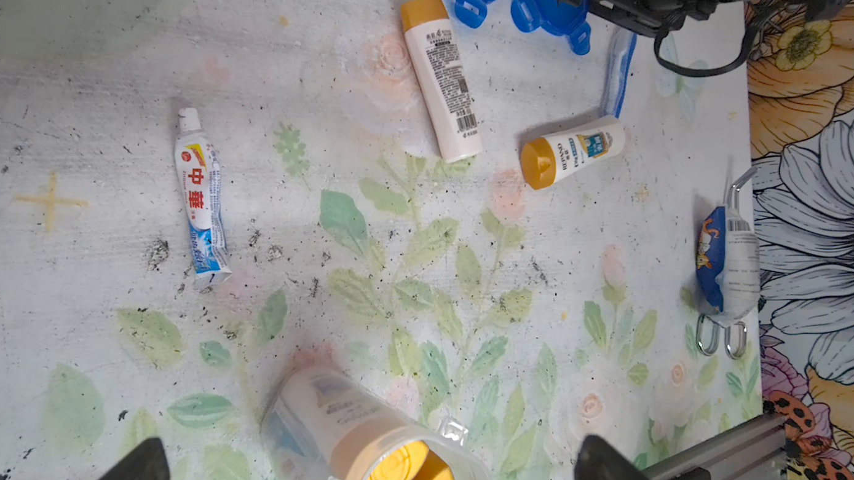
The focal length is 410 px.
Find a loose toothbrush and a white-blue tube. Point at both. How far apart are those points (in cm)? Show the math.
Loose toothbrush: at (617, 70), depth: about 43.7 cm
White-blue tube: at (202, 203), depth: about 24.5 cm
Offset in the image plane: about 38.5 cm
Depth offset = 43.7 - 24.5 = 19.2 cm
Total distance = sqrt(offset in the image plane^2 + depth offset^2) = sqrt(38.5^2 + 19.2^2) = 43.0 cm
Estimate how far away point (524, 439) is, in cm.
37.5
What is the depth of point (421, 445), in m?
0.186
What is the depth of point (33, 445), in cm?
22.0
